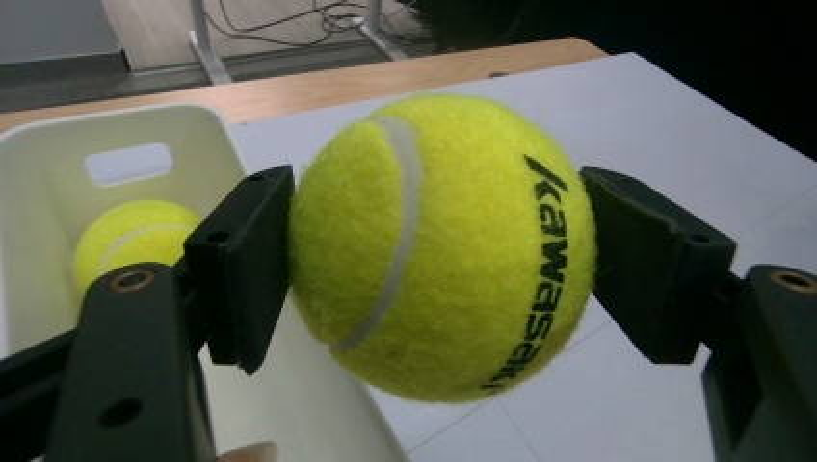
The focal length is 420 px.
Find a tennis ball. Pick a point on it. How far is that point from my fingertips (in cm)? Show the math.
Where the fingertips would meet: at (426, 213), depth ≈ 10.8 cm
Tennis ball: at (444, 230), depth ≈ 7.5 cm
Forward = object depth − fingertip depth = 7.5 − 10.8 = -3.3 cm
Right of the fingertips ≈ 0.2 cm
Down from the fingertips ≈ 0.4 cm
Distance = √(forward² + right² + down²) = √((-3.3)² + 0.2² + 0.4²) = 3.3 cm
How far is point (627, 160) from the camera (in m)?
0.435
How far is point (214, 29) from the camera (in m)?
1.852
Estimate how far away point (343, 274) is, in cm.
8.3
